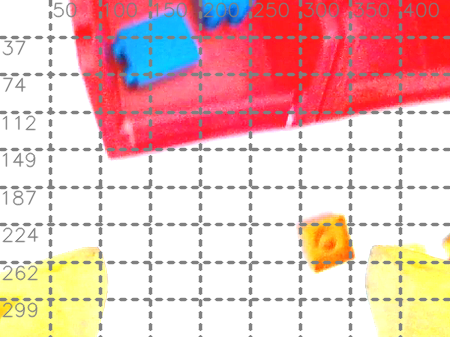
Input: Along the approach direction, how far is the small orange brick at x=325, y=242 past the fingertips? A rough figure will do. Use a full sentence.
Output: The forward offset of the small orange brick at x=325, y=242 from the gripper's fingertips along the tool axis is 12cm.
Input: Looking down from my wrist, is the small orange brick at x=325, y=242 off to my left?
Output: no
